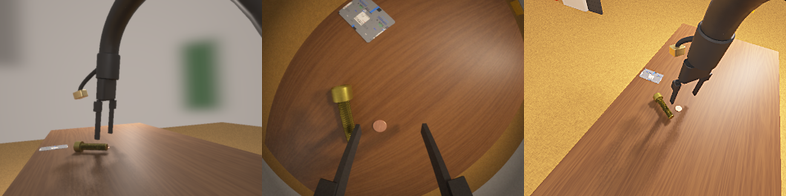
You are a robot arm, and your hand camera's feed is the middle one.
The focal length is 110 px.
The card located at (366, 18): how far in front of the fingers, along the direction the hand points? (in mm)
53 mm.
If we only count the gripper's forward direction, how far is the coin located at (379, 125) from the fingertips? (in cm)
About 2.8 cm, forward only.
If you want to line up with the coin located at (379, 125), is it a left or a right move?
Left, I think.
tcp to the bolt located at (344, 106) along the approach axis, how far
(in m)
About 0.013 m, forward only.
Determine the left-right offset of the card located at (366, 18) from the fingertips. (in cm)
Roughly 3.7 cm left.
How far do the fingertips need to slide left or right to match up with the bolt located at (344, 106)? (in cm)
6.5 cm left or so.
